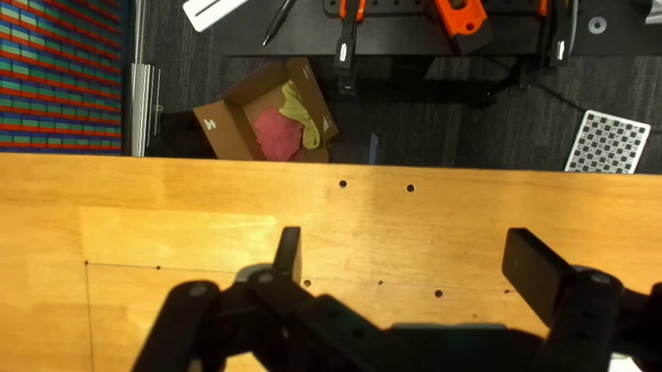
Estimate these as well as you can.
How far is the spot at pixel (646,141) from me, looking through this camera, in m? 1.328m
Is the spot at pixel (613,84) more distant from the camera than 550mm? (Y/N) Y
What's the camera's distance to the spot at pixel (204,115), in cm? 130.2cm
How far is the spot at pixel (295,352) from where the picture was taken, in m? 0.096m
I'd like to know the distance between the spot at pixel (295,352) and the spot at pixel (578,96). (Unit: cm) 158.1cm
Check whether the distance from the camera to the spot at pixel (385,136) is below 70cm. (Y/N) N
